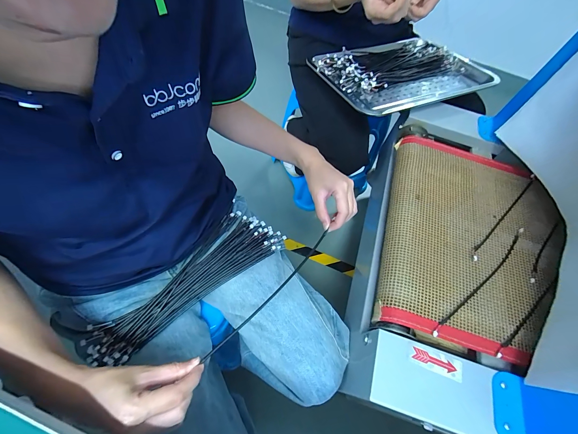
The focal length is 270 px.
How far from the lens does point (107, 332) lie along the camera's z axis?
37.2 centimetres

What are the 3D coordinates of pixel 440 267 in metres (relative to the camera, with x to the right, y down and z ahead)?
(0.241, 0.081, 0.426)

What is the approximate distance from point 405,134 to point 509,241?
0.957ft

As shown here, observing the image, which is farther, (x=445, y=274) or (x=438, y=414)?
(x=445, y=274)

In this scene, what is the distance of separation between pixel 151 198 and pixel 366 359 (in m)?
0.401

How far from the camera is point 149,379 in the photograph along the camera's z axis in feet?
0.856

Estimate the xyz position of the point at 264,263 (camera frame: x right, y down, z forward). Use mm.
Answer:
(-41, 77, 448)

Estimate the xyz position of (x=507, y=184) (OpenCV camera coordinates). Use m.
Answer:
(0.437, -0.065, 0.536)

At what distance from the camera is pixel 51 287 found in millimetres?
376

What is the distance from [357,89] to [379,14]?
6.62 inches

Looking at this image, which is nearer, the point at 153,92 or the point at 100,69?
the point at 100,69

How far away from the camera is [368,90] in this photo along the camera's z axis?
2.068 ft

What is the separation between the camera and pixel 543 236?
0.490 m

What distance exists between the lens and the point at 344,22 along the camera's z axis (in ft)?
2.320

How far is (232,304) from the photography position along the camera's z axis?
0.435 metres

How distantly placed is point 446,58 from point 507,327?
2.234 feet

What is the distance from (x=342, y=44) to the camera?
713 millimetres

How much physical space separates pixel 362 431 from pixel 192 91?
110.0 cm

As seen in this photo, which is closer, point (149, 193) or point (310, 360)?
point (149, 193)

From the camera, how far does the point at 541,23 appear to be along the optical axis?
1.968ft

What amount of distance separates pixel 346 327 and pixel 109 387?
0.347 m

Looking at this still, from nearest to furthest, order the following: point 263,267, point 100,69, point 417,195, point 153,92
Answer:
point 100,69 → point 153,92 → point 263,267 → point 417,195

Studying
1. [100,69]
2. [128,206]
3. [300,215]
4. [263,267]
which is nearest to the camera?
[100,69]
